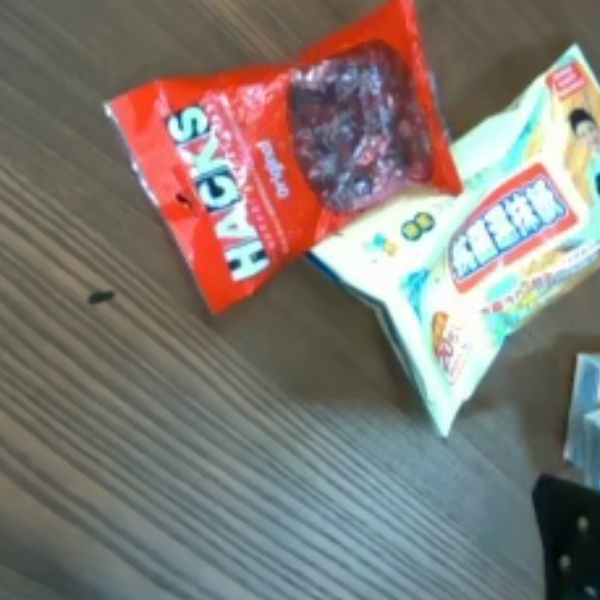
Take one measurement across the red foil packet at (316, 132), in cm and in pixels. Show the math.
Physical size ≈ 15.4 cm
Edge pixels: (159, 208), (431, 78)
Size in pixels = √((431 - 159)² + (208 - 78)²) = 301 px
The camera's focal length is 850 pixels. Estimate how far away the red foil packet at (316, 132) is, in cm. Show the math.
Distance from the camera = focal length × physical size / size in pixels = 850 × 15.4 / 301 = 43.5 cm
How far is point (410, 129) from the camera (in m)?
0.431
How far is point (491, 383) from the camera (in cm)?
52.4
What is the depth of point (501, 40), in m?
0.505
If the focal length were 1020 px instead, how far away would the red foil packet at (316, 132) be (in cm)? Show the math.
Distance from the camera = focal length × physical size / size in pixels = 1020 × 15.4 / 301 = 52.2 cm
